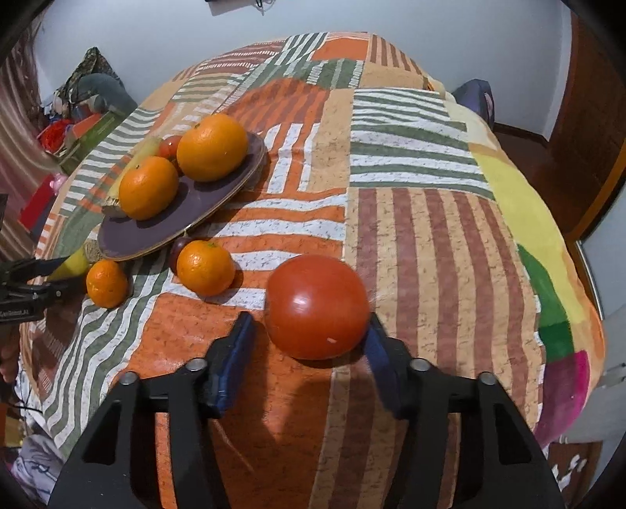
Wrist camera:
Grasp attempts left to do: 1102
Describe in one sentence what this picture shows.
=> A gripper reaches toward a tomato on a table covered with a colourful patchwork-patterned cloth, with a plate of fruit and another gripper to the left.
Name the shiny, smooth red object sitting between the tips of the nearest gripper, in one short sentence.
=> It is a tomato.
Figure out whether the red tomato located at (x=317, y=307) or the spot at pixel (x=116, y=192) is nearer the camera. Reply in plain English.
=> Of the spot at pixel (x=116, y=192) and the red tomato located at (x=317, y=307), the camera is closer to the red tomato located at (x=317, y=307).
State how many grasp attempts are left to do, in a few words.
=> 1102 grasp attempts
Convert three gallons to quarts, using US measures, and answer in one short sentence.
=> Three US gallons is 12 quarts.
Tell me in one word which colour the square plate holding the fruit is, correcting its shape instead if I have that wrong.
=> Round
